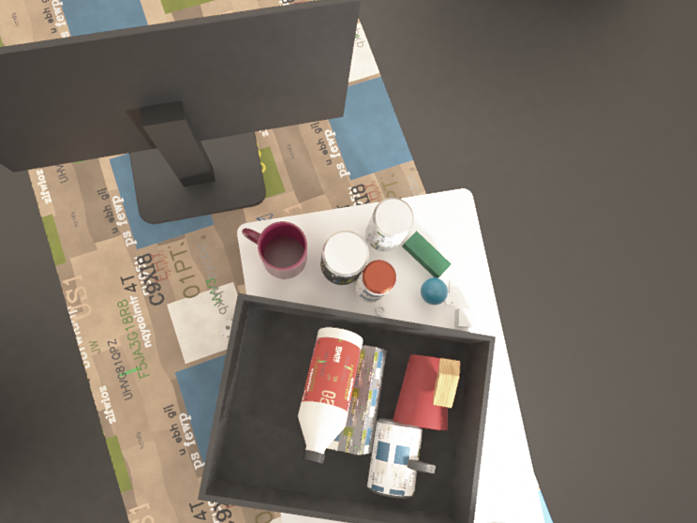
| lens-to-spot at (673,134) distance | 2.109 metres. |
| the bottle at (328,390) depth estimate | 0.859 metres. |
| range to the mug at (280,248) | 1.047 metres. |
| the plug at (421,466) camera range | 0.926 metres. |
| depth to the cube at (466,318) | 1.023 metres. |
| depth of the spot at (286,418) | 1.001 metres. |
